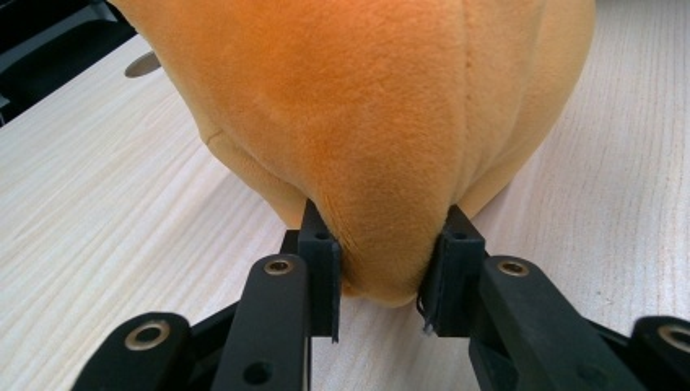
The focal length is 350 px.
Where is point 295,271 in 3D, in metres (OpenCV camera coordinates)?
(-0.010, 0.015, 0.071)

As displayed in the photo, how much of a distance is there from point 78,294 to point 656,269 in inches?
8.89

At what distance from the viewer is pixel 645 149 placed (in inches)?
5.42

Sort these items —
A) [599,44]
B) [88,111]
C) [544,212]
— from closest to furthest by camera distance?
[544,212] → [599,44] → [88,111]

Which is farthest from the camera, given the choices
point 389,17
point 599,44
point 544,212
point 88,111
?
point 88,111

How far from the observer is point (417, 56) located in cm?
6.2

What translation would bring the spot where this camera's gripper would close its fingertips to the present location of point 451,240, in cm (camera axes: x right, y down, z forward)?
(1.3, 0.8, -3.6)

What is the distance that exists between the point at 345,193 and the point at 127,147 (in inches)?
8.51

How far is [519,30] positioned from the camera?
83mm

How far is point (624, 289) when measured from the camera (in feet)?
0.354

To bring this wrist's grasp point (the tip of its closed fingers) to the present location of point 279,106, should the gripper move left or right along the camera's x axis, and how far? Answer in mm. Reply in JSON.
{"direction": "left", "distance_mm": 24}

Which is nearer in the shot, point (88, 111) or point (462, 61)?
point (462, 61)

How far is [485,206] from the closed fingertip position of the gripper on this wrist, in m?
0.052

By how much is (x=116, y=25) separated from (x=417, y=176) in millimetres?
1424

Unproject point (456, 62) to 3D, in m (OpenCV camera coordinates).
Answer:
(0.020, -0.024, 0.065)

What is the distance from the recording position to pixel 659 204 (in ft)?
0.400

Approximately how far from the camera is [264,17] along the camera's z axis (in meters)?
0.082

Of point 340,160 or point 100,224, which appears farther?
point 100,224

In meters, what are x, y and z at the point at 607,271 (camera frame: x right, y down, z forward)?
(0.084, 0.024, 0.112)

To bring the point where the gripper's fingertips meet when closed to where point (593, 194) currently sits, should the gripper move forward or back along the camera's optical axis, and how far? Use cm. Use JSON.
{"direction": "forward", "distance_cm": 1.9}

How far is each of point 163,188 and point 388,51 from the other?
0.174 m

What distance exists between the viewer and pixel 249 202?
0.172 metres

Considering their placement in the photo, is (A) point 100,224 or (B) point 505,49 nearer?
(B) point 505,49

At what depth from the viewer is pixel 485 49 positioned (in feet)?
0.261

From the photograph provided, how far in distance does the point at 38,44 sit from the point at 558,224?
5.109 feet

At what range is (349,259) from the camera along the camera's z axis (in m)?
0.084

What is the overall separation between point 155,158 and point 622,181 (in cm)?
23.7
